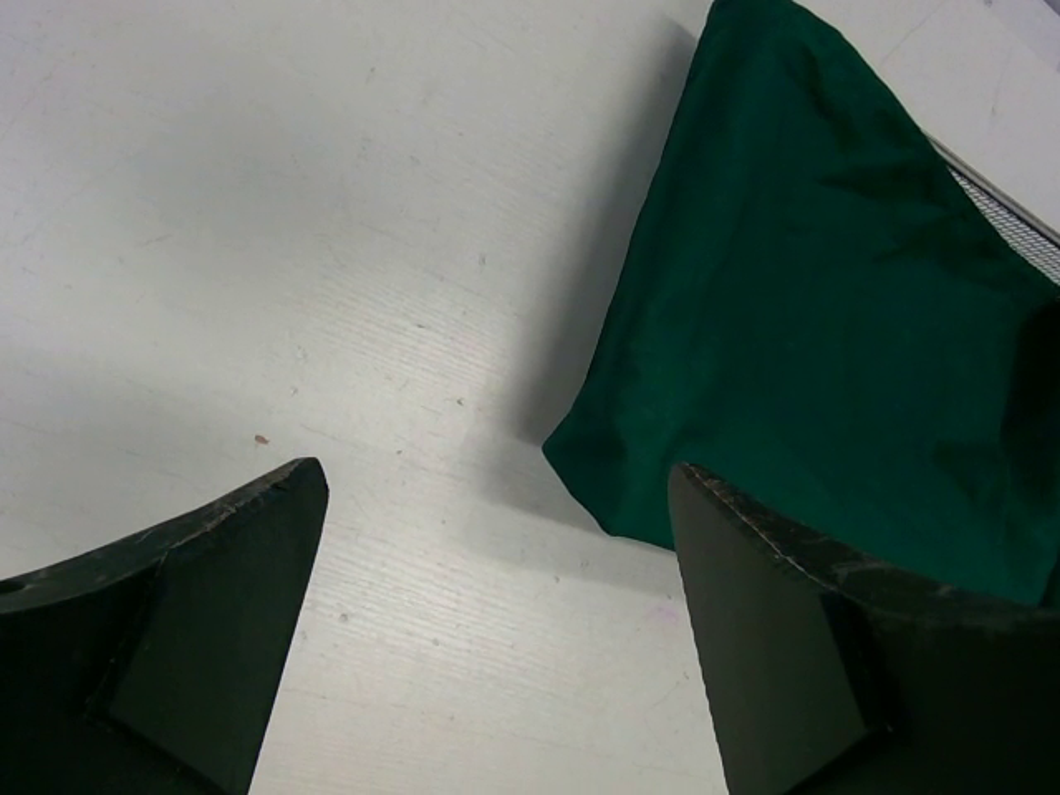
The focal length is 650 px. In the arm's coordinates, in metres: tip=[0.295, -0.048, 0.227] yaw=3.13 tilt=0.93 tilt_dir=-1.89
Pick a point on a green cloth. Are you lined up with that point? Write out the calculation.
Green cloth: pixel (819, 313)
Spot straight below the gripper: (361, 431)
Gap right in the picture ~ 0.266 m
Gap up in the picture ~ 0.070 m
Picture right, in the arm's axes = (cos(yaw), sin(yaw)) = (cos(3.13), sin(3.13)) = (-1.000, 0.012)
Picture up, in the arm's axes = (-sin(yaw), cos(yaw)) = (-0.012, -1.000)
Move = gap right * picture right + gap up * picture up = 0.266 * (-1.000, 0.012) + 0.070 * (-0.012, -1.000) = (-0.267, -0.067) m
New position = tip + move = (0.295, -0.048) + (-0.267, -0.067) = (0.028, -0.115) m
Length of the move = sqrt((-0.267)**2 + (-0.067)**2) = 0.275 m
Lined up (within 0.02 m)? 0.275 >= 0.02, so no
